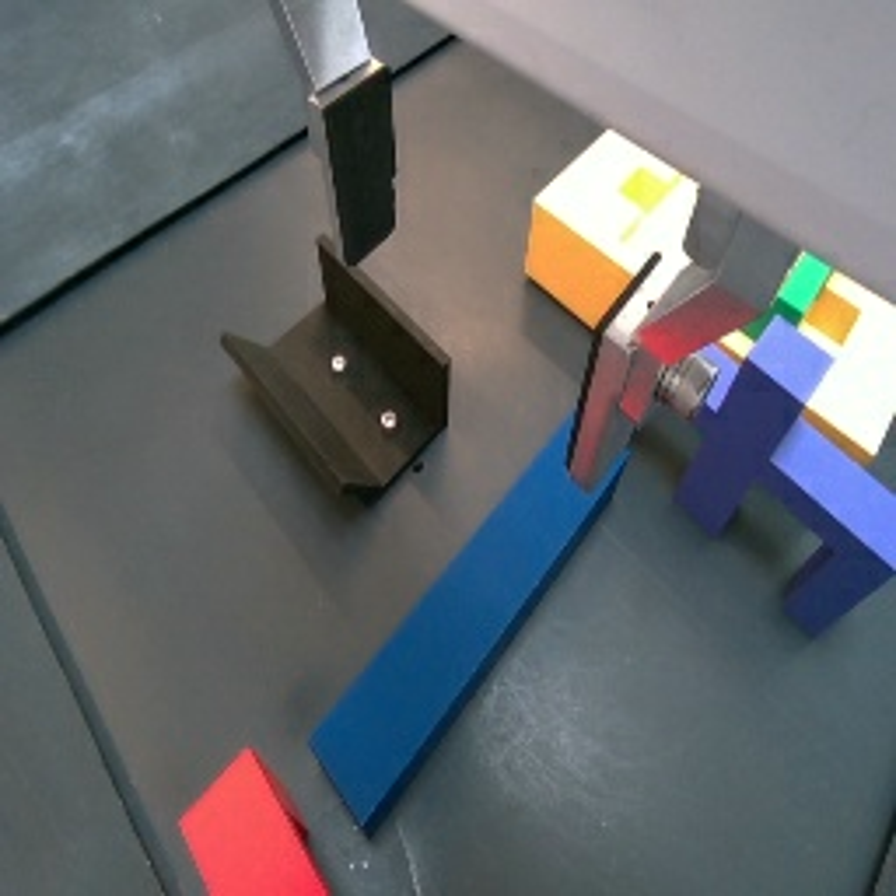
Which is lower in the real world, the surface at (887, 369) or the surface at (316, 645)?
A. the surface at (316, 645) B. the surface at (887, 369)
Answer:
A
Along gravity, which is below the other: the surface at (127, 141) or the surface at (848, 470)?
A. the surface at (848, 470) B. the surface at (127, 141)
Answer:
B
